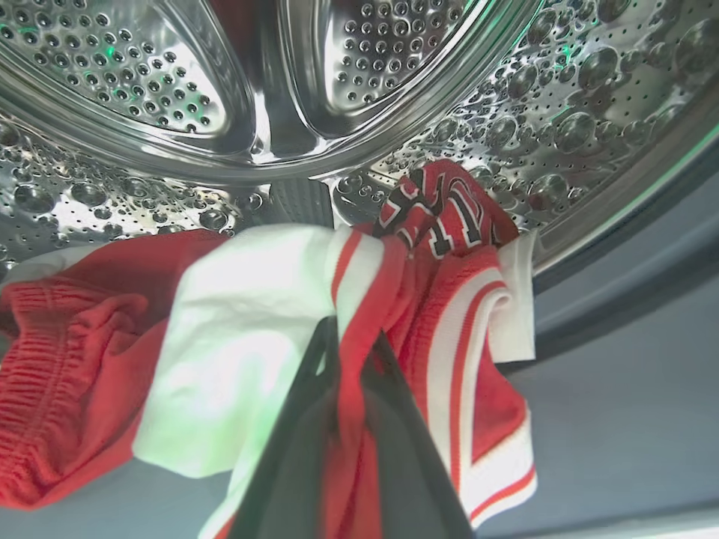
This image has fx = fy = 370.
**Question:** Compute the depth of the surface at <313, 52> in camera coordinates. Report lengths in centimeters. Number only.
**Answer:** 29.4

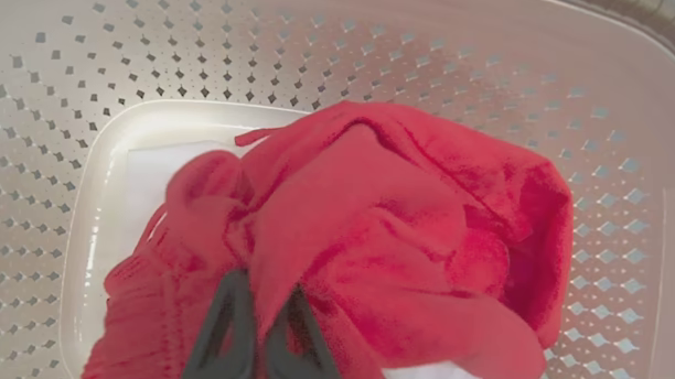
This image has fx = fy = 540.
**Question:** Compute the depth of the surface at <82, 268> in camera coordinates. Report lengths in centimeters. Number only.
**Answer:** 23.4

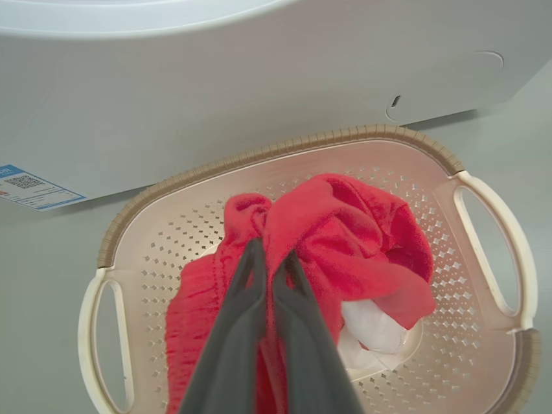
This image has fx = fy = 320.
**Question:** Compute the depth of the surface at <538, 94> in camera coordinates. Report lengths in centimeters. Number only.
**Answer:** 40.8

